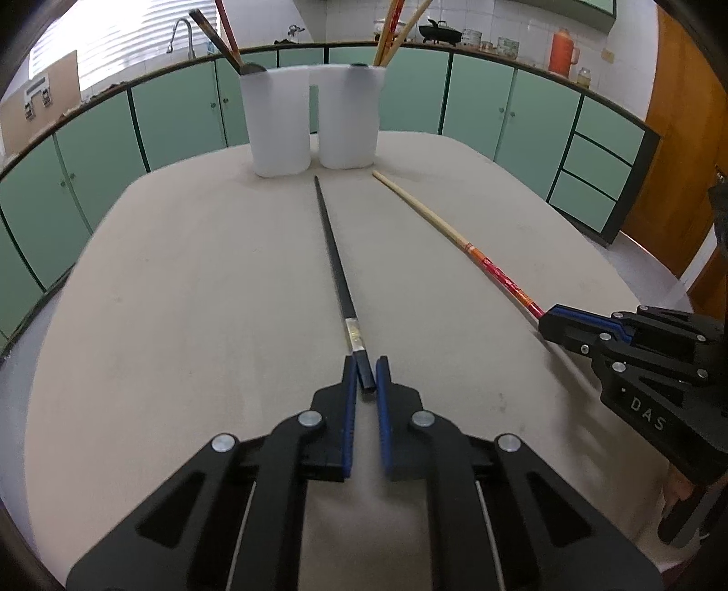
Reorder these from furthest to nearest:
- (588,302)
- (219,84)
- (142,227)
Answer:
(219,84), (142,227), (588,302)

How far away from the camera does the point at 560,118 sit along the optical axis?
921mm

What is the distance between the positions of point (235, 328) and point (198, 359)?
0.029 metres

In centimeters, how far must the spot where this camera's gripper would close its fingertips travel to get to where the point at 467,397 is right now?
5.3

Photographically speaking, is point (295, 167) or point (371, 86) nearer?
point (371, 86)

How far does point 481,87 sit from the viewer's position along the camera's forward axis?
3.537 feet

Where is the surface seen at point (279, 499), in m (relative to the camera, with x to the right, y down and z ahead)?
(-0.019, 0.045, 0.048)

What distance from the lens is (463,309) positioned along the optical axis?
16.3 centimetres

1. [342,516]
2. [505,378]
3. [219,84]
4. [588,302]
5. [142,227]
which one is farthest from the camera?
[219,84]

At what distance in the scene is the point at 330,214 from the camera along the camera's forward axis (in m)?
0.225

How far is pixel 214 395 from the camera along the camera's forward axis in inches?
4.73

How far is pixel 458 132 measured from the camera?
1.350 metres

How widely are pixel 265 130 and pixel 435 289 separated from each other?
227 mm

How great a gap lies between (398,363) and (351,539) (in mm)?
89

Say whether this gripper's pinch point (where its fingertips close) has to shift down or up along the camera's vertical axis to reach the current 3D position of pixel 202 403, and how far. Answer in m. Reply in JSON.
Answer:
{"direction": "down", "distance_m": 0.018}

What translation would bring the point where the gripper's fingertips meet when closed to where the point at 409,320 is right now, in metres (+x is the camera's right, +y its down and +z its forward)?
(0.025, -0.023, 0.026)

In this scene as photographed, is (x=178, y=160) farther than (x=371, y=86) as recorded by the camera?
Yes

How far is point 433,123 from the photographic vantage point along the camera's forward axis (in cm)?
140.3

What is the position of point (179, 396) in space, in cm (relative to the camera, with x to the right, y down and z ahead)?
(-9.8, 5.1, 11.7)

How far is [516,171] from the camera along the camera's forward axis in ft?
4.214

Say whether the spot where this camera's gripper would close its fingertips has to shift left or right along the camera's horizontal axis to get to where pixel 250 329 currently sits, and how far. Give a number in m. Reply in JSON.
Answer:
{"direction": "left", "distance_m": 0.064}

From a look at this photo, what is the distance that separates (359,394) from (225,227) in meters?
0.179

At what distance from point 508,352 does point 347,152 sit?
255 millimetres

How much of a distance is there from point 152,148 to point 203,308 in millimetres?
1480

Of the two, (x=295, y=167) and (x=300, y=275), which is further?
(x=295, y=167)

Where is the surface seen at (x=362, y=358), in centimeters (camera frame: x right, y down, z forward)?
(-0.1, 2.9, 13.3)

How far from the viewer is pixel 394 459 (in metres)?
0.067
